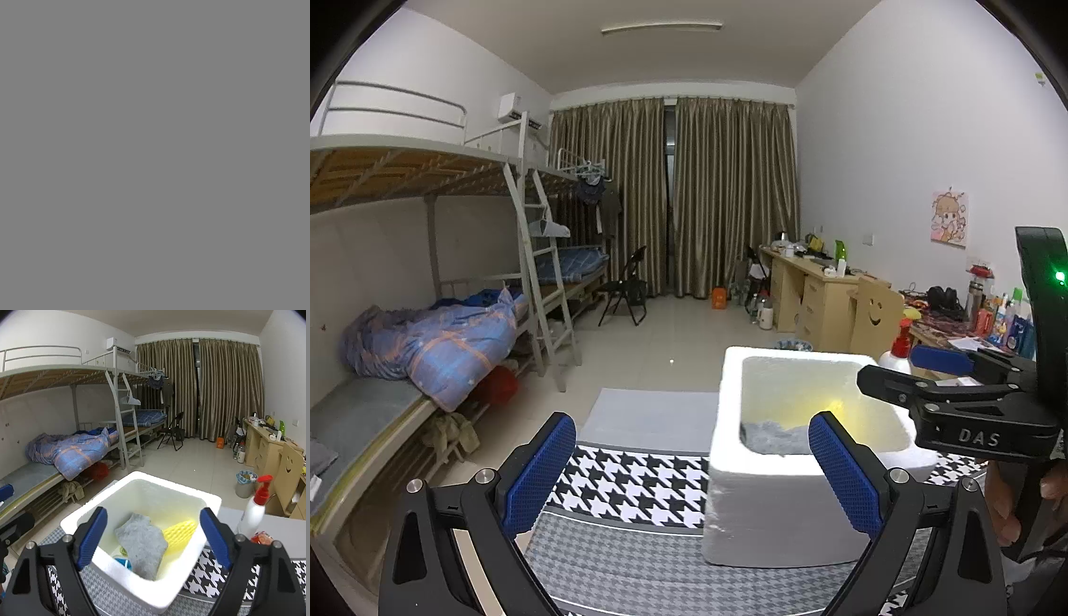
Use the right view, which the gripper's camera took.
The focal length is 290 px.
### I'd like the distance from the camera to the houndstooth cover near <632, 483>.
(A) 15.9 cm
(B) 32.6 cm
B

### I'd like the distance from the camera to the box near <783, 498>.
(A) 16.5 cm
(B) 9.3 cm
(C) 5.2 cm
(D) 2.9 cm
A

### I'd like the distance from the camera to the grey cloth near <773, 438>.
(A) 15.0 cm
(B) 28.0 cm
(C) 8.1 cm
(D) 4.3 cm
B

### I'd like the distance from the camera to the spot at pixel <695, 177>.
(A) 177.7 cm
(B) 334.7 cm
B

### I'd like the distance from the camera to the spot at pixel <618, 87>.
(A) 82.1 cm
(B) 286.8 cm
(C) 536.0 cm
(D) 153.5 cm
B

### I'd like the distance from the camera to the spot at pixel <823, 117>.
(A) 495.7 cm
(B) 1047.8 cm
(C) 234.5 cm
C

